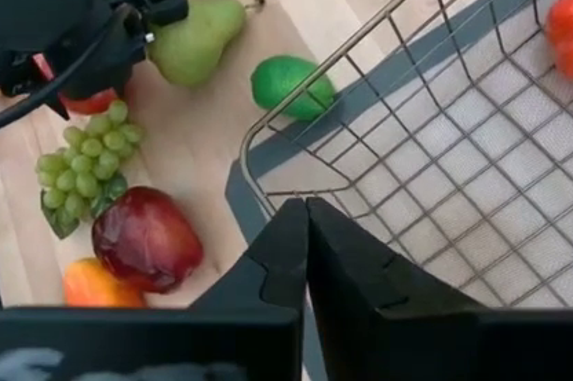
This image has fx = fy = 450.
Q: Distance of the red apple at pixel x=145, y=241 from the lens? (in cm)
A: 33.6 centimeters
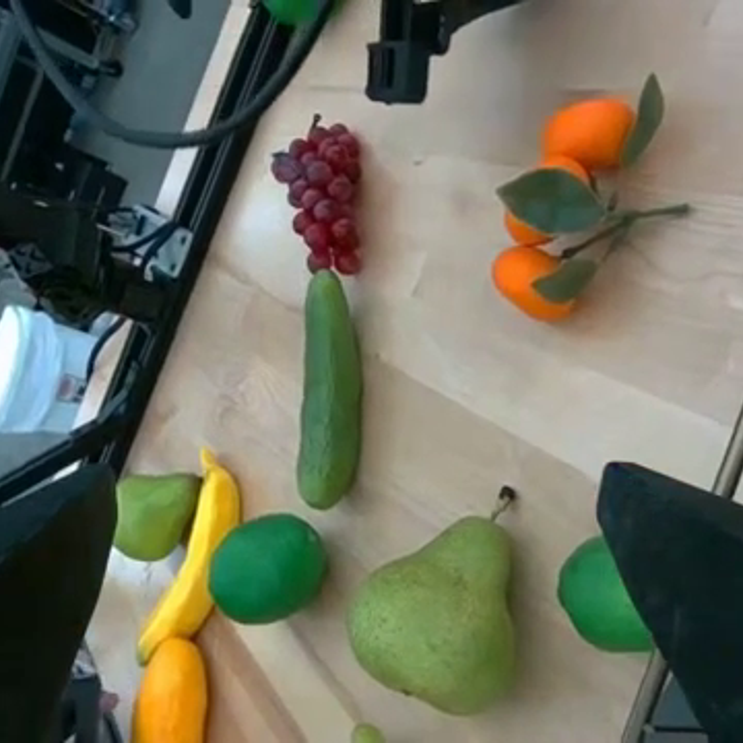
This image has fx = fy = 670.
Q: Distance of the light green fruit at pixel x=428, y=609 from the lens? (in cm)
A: 29.5 centimeters
